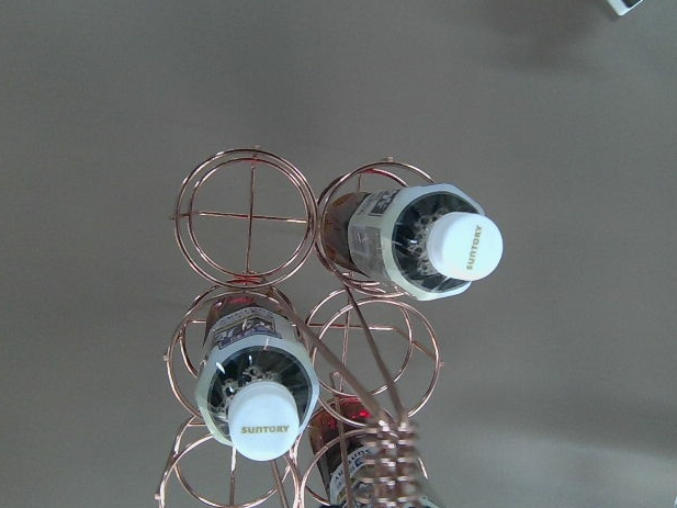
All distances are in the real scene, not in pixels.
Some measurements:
distance between the spot at (459, 464) and the spot at (358, 149): 361 millimeters
depth to the spot at (358, 149): 555 millimeters
distance camera to the spot at (459, 464): 555 millimeters
